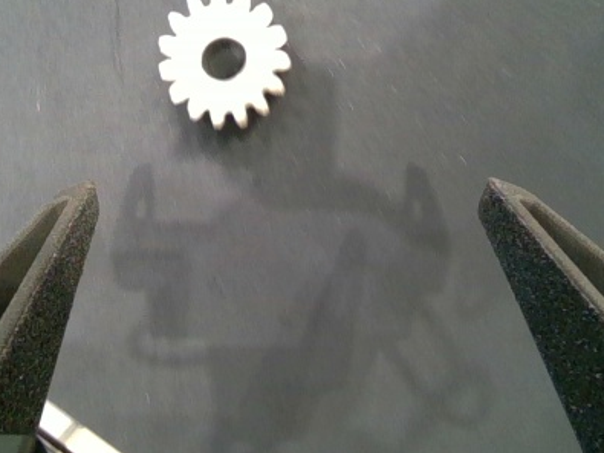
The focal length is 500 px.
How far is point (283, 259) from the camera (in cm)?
20.0
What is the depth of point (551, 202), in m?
0.19
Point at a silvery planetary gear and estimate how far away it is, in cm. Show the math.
Location: (225, 26)
Endpoints: (167, 58), (289, 58)
Span in pixels = 289 − 167 = 122 px
Physical span ≈ 3.9 cm
Depth = focal length × physical span ÷ span in pixels = 500 × 3.9 ÷ 122 = 16.0 cm
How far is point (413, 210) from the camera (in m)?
0.19
